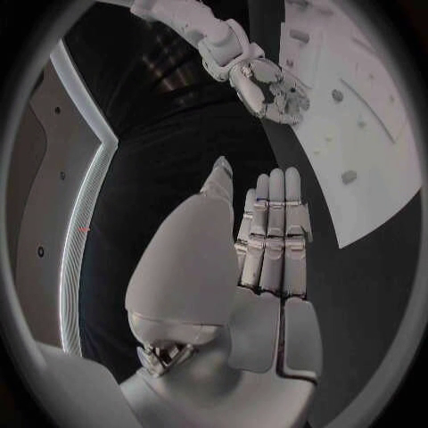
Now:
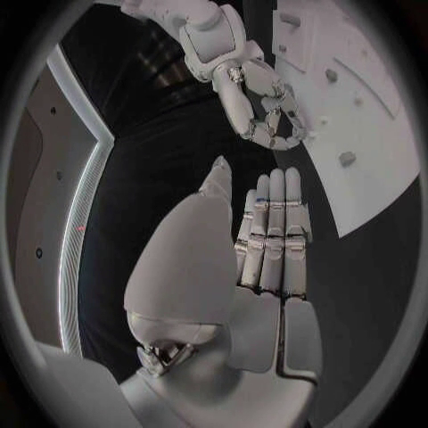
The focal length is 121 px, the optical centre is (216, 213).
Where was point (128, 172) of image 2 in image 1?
[132, 174]
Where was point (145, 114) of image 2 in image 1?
[149, 117]
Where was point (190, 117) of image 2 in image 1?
[193, 122]
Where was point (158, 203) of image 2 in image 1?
[161, 207]
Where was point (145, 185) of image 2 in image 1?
[149, 188]
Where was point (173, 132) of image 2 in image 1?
[177, 136]
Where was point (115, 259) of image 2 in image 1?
[117, 261]
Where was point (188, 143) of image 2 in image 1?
[192, 148]
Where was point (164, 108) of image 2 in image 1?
[168, 112]
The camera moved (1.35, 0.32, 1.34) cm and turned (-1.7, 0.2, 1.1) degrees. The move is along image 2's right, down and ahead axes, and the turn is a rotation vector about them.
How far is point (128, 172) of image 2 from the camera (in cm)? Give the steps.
In image 1: (132, 174)
Lens distortion: too large to triangulate
Depth ≈ 96.8 cm
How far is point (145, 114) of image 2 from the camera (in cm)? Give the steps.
In image 1: (149, 117)
Lens distortion: too large to triangulate
Depth ≈ 128.3 cm
